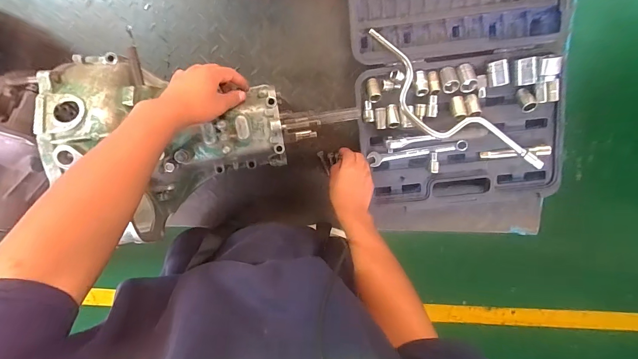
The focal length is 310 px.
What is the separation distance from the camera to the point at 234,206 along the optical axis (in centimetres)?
68.5

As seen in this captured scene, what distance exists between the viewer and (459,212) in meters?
0.671

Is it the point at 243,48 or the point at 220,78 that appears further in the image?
the point at 243,48

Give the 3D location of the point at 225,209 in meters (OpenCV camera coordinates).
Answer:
(-0.203, 0.065, 0.684)

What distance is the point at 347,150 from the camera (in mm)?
595

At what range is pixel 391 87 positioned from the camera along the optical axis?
594mm

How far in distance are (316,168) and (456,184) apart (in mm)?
294

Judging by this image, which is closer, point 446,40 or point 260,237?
point 260,237

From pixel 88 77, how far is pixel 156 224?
227mm

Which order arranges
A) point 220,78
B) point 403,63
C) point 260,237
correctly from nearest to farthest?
point 220,78
point 260,237
point 403,63

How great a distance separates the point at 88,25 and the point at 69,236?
55.3 centimetres

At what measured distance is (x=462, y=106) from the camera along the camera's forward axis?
23.46 inches

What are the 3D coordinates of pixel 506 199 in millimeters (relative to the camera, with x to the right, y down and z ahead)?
(391, 41, 655)

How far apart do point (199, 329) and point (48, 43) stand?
680mm

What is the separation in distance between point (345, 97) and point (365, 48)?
97 millimetres

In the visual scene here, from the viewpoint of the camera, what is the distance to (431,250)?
1527 mm

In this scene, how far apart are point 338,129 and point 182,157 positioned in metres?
0.319

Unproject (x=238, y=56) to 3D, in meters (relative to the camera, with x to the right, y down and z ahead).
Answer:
(-0.158, -0.242, 0.619)

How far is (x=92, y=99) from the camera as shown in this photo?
40.4 centimetres

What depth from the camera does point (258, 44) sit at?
0.618 meters

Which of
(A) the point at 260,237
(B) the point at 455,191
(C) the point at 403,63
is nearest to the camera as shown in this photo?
(A) the point at 260,237

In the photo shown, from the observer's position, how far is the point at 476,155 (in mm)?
631
